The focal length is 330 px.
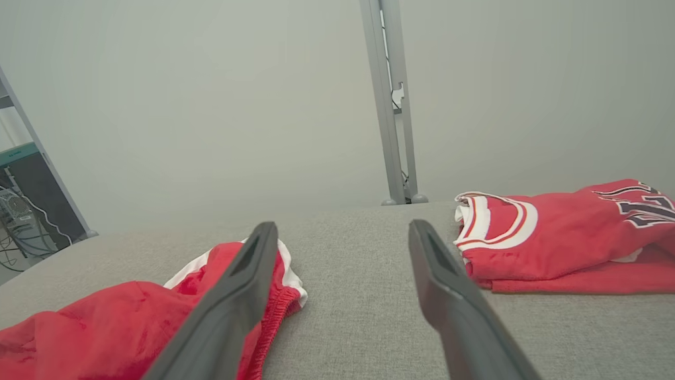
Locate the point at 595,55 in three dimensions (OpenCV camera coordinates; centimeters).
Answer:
(48.2, -25.1, 60.1)

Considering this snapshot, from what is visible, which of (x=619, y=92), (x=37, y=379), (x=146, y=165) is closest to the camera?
(x=37, y=379)

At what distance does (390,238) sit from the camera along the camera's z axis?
0.38 meters

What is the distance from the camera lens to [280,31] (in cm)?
70.0

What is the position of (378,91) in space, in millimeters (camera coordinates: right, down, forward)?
(89, -212, 711)

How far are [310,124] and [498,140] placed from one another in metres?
0.42

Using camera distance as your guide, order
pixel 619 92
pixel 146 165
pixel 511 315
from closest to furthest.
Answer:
pixel 511 315, pixel 619 92, pixel 146 165

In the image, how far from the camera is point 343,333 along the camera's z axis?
0.26 metres

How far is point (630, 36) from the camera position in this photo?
22.68 inches

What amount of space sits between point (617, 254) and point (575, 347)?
0.320ft

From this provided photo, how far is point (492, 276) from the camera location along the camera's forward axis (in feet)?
0.87

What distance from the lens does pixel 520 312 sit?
0.25 metres

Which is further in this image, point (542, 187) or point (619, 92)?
point (542, 187)

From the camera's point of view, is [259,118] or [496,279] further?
[259,118]

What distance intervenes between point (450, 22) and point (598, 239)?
51.9 cm

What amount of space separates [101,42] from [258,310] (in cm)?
96.5

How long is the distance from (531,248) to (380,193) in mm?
523

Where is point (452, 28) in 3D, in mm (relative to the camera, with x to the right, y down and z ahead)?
(222, -314, 637)

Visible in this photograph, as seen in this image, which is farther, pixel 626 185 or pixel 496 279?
pixel 626 185

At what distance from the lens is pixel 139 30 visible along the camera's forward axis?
754mm

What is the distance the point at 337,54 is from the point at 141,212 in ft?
2.42

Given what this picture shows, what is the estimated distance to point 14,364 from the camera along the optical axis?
0.26 m

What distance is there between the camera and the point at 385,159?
76.6 centimetres
